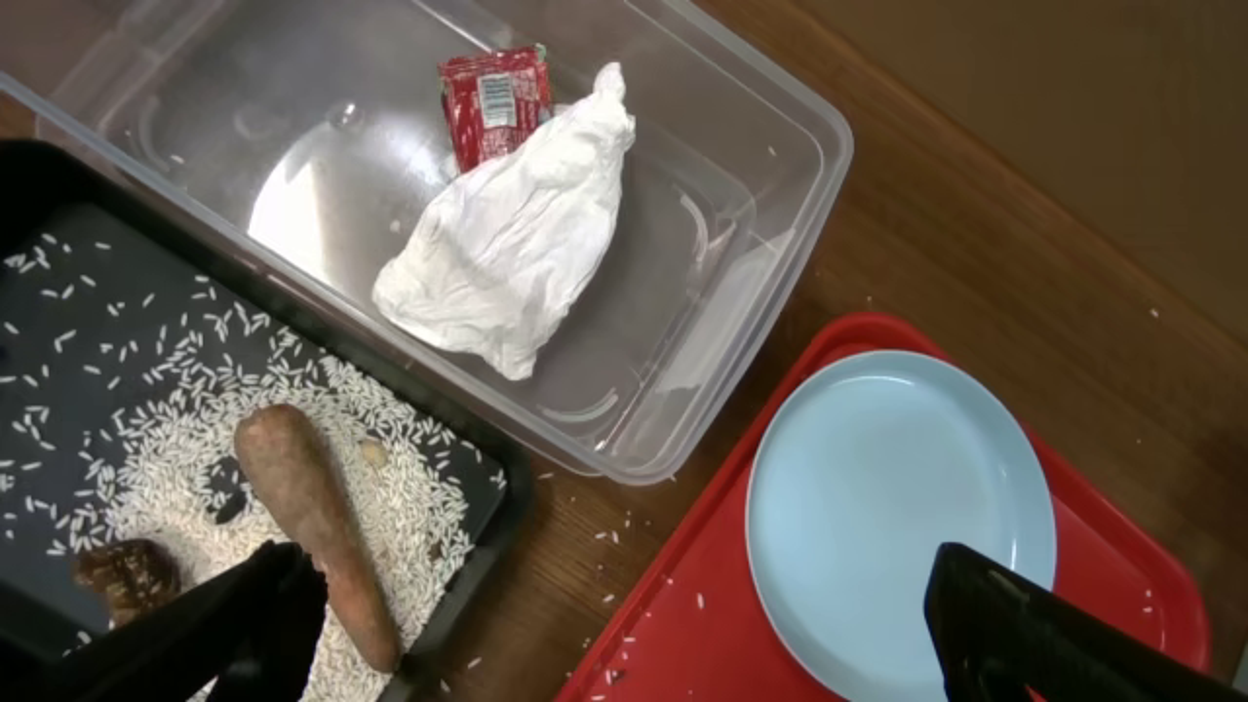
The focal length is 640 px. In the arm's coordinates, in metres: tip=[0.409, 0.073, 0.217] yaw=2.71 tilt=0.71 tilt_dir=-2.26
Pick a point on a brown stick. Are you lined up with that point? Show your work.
Brown stick: at (314, 515)
Going straight down, the gripper lands at: (523, 520)
Offset right in the image ≈ -0.089 m
Offset up in the image ≈ 0.002 m
Image right, in the arm's axes = (cos(yaw), sin(yaw)) = (cos(2.71), sin(2.71)) = (-0.908, 0.418)
Image up, in the arm's axes = (-sin(yaw), cos(yaw)) = (-0.418, -0.908)
Move = offset right × image right + offset up × image up = -0.089 × (-0.908, 0.418) + 0.002 × (-0.418, -0.908) = (0.080, -0.039) m
Target = tip + move = (0.409, 0.073) + (0.080, -0.039) = (0.489, 0.034) m
Length of the move = √(0.080² + (-0.039)²) = 0.089 m
Lined up (within 0.02 m)? 0.089 ≥ 0.02, so no
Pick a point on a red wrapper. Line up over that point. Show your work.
Red wrapper: at (492, 98)
Going straight down, the gripper lands at: (523, 520)
Offset right in the image ≈ -0.028 m
Offset up in the image ≈ 0.206 m
Image right, in the arm's axes = (cos(yaw), sin(yaw)) = (cos(2.71), sin(2.71)) = (-0.908, 0.418)
Image up, in the arm's axes = (-sin(yaw), cos(yaw)) = (-0.418, -0.908)
Move = offset right × image right + offset up × image up = -0.028 × (-0.908, 0.418) + 0.206 × (-0.418, -0.908) = (-0.061, -0.199) m
Target = tip + move = (0.409, 0.073) + (-0.061, -0.199) = (0.348, -0.126) m
Length of the move = √((-0.061)² + (-0.199)²) = 0.208 m
Lined up before moving (within 0.02 m)? 0.208 ≥ 0.02, so no
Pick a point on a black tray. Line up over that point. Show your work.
Black tray: at (59, 217)
Going straight down, the gripper lands at: (523, 520)
Offset right in the image ≈ -0.219 m
Offset up in the image ≈ 0.135 m
Image right, in the arm's axes = (cos(yaw), sin(yaw)) = (cos(2.71), sin(2.71)) = (-0.908, 0.418)
Image up, in the arm's axes = (-sin(yaw), cos(yaw)) = (-0.418, -0.908)
Move = offset right × image right + offset up × image up = -0.219 × (-0.908, 0.418) + 0.135 × (-0.418, -0.908) = (0.142, -0.214) m
Target = tip + move = (0.409, 0.073) + (0.142, -0.214) = (0.551, -0.141) m
Length of the move = √(0.142² + (-0.214)²) = 0.257 m
Lined up before moving (within 0.02 m)? 0.257 ≥ 0.02, so no
